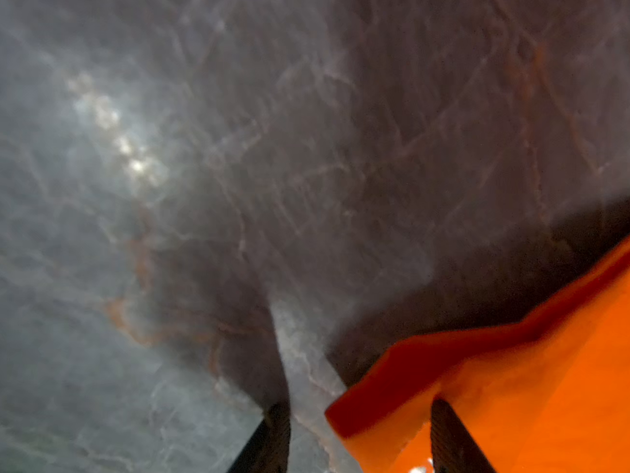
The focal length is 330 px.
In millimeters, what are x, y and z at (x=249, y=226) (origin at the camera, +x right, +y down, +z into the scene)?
(-13, -2, 71)

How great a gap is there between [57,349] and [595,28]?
13.1cm

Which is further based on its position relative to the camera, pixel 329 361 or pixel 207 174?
pixel 329 361

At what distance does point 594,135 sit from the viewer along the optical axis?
0.231ft

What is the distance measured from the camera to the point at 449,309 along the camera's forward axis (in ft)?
0.295

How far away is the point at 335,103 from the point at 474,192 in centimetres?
3.9

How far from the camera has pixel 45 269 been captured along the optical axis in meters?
0.071

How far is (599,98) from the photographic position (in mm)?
67

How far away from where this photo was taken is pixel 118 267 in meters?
0.072

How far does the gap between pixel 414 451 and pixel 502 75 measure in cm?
10.7

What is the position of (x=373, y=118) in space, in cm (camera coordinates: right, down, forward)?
(1.2, -2.2, 6.4)

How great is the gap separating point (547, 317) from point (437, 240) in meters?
0.046

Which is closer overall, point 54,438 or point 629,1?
point 629,1

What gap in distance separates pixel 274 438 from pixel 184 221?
53 millimetres

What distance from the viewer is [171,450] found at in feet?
0.326

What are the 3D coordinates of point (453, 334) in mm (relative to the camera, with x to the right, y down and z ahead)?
(41, 27, 91)

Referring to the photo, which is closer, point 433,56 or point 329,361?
point 433,56

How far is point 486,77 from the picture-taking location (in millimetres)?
63

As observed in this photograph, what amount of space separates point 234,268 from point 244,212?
1.3cm

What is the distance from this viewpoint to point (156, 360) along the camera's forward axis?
8.4 centimetres

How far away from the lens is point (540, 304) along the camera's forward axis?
92mm
